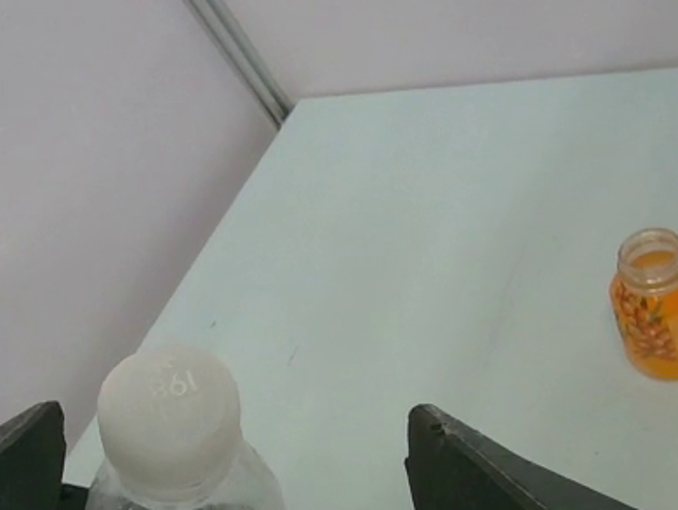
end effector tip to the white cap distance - 17 millimetres.
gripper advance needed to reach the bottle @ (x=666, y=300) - 209 millimetres.
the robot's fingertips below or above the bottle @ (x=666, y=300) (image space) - Below.
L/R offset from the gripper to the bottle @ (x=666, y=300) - Right 272 millimetres.
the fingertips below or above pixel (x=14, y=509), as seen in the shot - Above.
